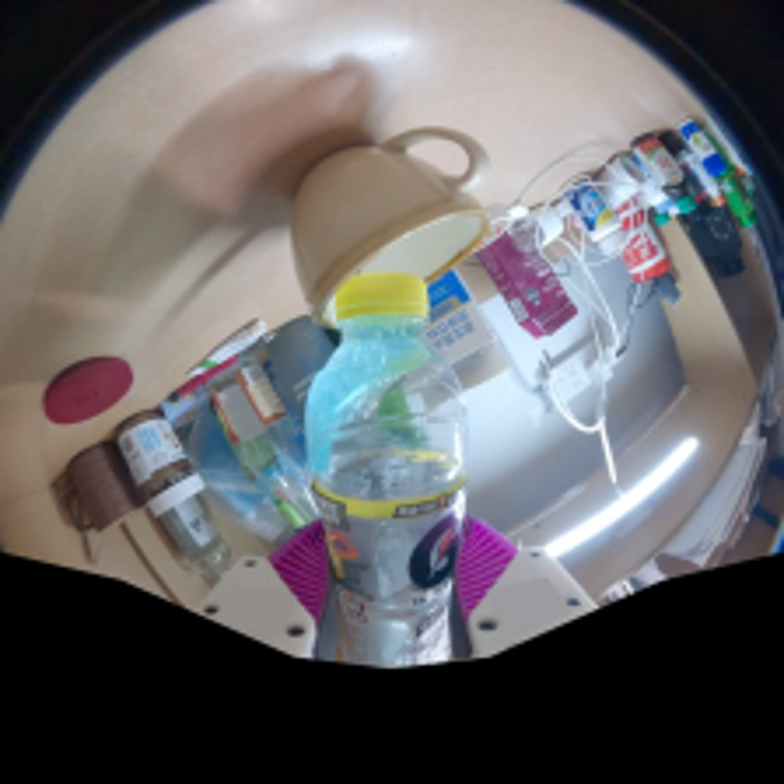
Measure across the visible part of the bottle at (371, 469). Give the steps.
Real size: about 5.0 cm
Opposite edges: (313, 469), (463, 469)
Size in pixels = 463 - 313 = 150 px
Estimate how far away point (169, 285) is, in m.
0.138
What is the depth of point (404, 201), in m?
0.101
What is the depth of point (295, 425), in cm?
34.4
